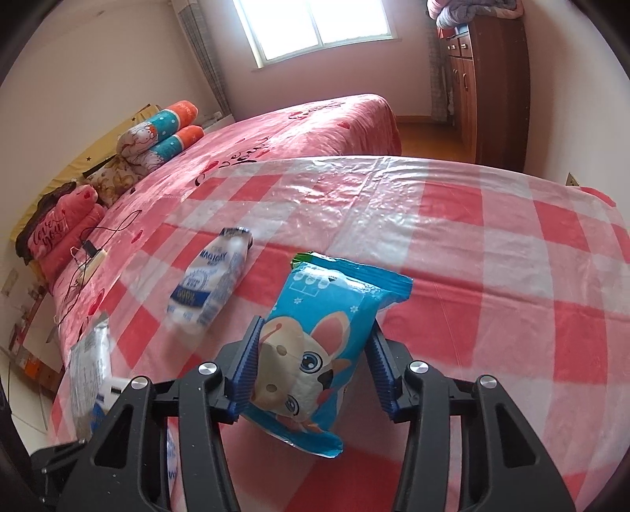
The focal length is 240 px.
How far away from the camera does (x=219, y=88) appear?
6.827ft

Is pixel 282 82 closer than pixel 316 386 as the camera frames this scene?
No

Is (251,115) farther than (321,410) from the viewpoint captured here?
Yes

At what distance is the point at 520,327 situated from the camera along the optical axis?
9.9 centimetres

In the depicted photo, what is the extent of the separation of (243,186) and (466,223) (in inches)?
10.53

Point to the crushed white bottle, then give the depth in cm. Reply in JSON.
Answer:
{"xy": [210, 285], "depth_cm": 16.1}

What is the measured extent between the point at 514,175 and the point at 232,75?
2.98 m

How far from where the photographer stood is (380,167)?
24.0cm

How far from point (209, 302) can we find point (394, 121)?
146.0cm

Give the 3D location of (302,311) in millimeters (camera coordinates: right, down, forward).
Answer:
(-7, 23, 107)

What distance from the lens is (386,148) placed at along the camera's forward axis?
41.92 inches

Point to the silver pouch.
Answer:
(89, 368)

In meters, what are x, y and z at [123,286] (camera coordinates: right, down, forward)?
(-0.256, 0.035, 0.241)

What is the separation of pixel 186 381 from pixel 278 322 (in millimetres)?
51

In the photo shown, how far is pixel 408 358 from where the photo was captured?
8.2 cm

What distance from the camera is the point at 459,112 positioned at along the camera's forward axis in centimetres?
127.7

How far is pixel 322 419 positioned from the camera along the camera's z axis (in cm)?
8.4

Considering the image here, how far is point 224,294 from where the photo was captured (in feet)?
0.53

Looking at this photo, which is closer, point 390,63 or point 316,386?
point 316,386
